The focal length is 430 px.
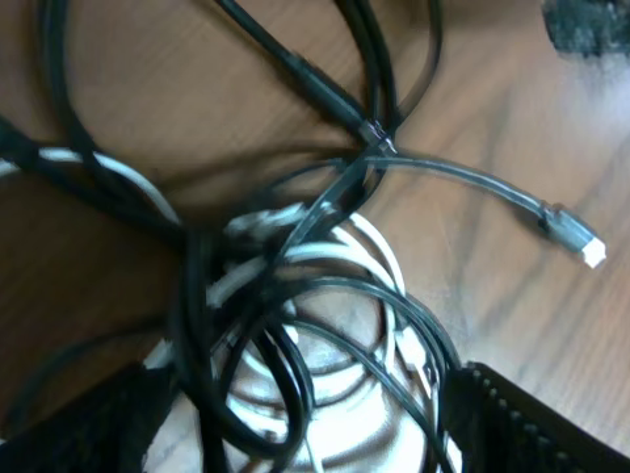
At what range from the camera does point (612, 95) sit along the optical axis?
206mm

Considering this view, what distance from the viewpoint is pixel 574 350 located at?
0.620 ft

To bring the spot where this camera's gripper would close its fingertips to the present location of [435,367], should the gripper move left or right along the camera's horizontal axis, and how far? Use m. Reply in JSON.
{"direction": "right", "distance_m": 0.048}

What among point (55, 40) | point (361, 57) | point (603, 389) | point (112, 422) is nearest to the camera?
point (112, 422)

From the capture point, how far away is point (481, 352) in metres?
0.174

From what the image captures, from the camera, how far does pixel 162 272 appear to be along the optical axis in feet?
0.451

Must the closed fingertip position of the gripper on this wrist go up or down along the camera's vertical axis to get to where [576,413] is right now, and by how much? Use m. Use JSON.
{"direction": "down", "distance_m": 0.044}

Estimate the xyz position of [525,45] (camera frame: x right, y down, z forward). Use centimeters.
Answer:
(9.4, -8.5, 19.1)

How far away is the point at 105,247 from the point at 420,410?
126 mm

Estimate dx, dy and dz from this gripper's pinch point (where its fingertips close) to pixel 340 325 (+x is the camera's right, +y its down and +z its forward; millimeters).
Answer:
(12, -2, 60)

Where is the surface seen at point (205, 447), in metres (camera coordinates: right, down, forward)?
(-0.035, 0.068, 0.136)

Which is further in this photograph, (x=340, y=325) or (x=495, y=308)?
(x=495, y=308)

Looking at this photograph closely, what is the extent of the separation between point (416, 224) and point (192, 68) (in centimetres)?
10.0

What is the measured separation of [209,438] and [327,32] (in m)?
0.149

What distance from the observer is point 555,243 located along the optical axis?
0.622ft

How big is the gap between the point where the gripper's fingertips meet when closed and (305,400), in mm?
48

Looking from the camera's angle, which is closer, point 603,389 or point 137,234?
point 137,234

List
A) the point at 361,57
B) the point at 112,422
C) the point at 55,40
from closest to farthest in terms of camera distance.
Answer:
the point at 112,422, the point at 55,40, the point at 361,57

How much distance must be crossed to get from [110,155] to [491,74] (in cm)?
15.6

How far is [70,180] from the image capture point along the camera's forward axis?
129 mm

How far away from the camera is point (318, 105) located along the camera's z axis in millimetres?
158

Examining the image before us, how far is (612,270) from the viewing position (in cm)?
19.9

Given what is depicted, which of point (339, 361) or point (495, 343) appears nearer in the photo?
point (339, 361)

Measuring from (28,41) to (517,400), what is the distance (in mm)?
162

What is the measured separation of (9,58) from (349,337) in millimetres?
143

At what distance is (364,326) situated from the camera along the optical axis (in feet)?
0.520

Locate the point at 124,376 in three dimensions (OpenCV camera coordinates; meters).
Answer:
(-0.038, 0.028, 0.083)
